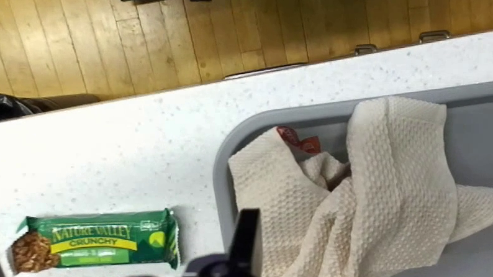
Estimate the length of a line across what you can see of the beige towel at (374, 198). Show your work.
Actual span ≈ 13.2 cm
Opposite edges: (349, 122), (399, 271)
Span in the image = √((399 − 349)² + (271 − 122)²) = 157 px
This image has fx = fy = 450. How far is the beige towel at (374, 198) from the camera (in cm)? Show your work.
Depth = focal length × actual span / span in the image = 450 × 13.2 / 157 = 37.8 cm
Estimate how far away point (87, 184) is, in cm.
37.9
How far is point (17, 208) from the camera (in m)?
0.38
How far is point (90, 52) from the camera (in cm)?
117.3
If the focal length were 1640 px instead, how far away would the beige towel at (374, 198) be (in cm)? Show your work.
Depth = focal length × actual span / span in the image = 1640 × 13.2 / 157 = 137.9 cm
